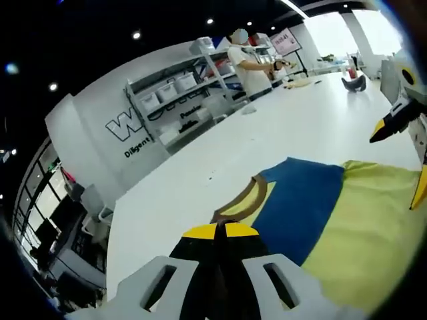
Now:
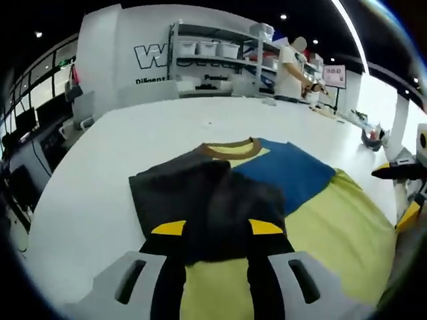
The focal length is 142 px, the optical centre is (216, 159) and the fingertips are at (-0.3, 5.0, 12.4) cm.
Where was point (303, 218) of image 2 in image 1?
[330, 243]
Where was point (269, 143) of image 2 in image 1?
[271, 172]
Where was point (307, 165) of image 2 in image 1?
[314, 176]
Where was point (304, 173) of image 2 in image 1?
[314, 187]
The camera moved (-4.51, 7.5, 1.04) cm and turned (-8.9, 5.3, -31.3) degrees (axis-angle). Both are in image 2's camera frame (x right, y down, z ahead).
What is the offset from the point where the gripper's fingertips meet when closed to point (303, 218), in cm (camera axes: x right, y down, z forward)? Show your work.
Match in image 1: (330, 243)
Lens distortion: large, but it mostly cancels out here
With the camera's turn undone = (330, 243) rotated by (8.9, -5.3, 31.3) degrees = (256, 249)
Parallax in x = 256 - 303 = -47 px
Pixels from centre = 256 - 216 = 40 px
Depth = (focal length * move right - pixels from centre * move ahead) / parallax = (142 * (-4.51) - 40 * 1.04) / (-47) = (-640.42 - 41.6) / (-47) = -682.02 / (-47) = 14.5 cm
Right of the camera: about 11.2 cm
Down from the camera: about 7.5 cm
From the fingertips = (right, down, depth) - fingertips = (11.2, 7.5, 14.5) - (-0.3, 5.0, 12.4) = (11.5, 2.5, 2.1) cm
Would closing now pinch that exact spot? no
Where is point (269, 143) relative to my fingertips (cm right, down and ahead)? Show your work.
Match in image 1: (271, 172)
Lens distortion: too large to triangulate
Depth by eye: about 31.5 cm
Right of the camera: about 12.5 cm
Down from the camera: about -3.8 cm
From the fingertips = (right, down, depth) - fingertips = (12.5, -3.8, 31.5) - (-0.3, 5.0, 12.4) = (12.8, -8.8, 19.1) cm
Would closing now pinch that exact spot? no
